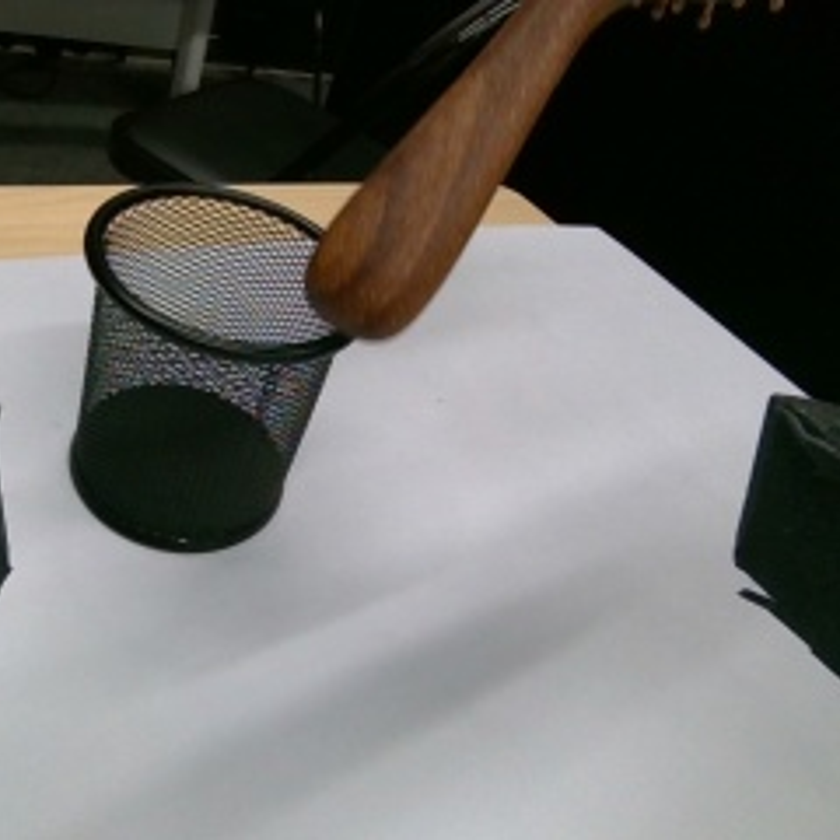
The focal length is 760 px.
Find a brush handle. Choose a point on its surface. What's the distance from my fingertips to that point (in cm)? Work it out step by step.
Where the fingertips would meet: pixel (389, 433), depth: about 11.2 cm
Brush handle: pixel (400, 229), depth: about 17.2 cm
Ahead = object depth - fingertip depth = 17.2 - 11.2 = 6.0 cm
Right of the fingertips: about 0.8 cm
Down from the fingertips: about -4.5 cm
Distance = sqrt(ahead^2 + right^2 + down^2) = sqrt(6.0^2 + 0.8^2 + (-4.5)^2) = 7.5 cm
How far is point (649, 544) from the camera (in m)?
0.355
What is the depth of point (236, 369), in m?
0.214
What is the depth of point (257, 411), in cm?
23.1
